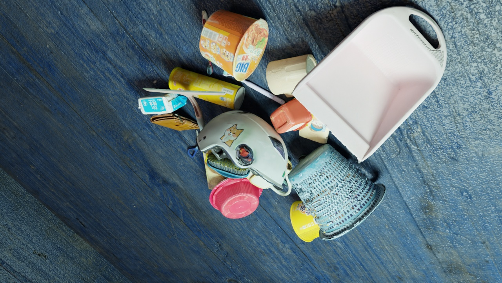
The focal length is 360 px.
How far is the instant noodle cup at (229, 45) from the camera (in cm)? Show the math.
Edge pixels: (236, 13), (236, 80)
Actual size across the line of sight: about 15.8 cm
Size in pixels = 80 - 13 = 67 px
Distance = focal length * actual size / size in pixels = 360 * 15.8 / 67 = 84.9 cm
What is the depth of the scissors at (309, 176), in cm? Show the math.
Edge pixels: (317, 149), (317, 198)
Actual size across the line of sight: about 15.5 cm
Size in pixels = 198 - 149 = 49 px
Distance = focal length * actual size / size in pixels = 360 * 15.5 / 49 = 113.9 cm
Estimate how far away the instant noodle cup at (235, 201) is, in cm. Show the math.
Edge pixels: (209, 196), (260, 196)
Actual size across the line of sight: about 17.5 cm
Size in pixels = 260 - 209 = 51 px
Distance = focal length * actual size / size in pixels = 360 * 17.5 / 51 = 123.5 cm
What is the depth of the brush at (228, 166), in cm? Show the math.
Edge pixels: (207, 155), (247, 176)
Actual size across the line of sight: about 14.4 cm
Size in pixels = sqrt((247 - 207)^2 + (176 - 155)^2) = 45 px
Distance = focal length * actual size / size in pixels = 360 * 14.4 / 45 = 115.2 cm
